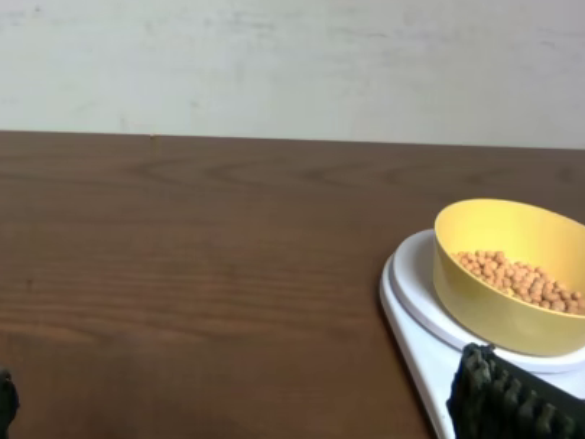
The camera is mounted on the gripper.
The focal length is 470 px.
Does the point at (130, 120) appear closer to the camera than the point at (503, 301) in this picture?
no
Does the point at (360, 68) appear closer to the camera than the point at (256, 254) in this picture?
no
Does the point at (445, 254) appear closer to the camera than the point at (315, 65) in this picture?
yes
Estimate the distance from the camera to the point at (309, 250). Answer in cm.
42.3
Distance from the point at (315, 65) to the point at (503, 301), in cm?
40.4
Can you estimate how far the point at (130, 120) is from the point at (445, 254), in cm?
43.0
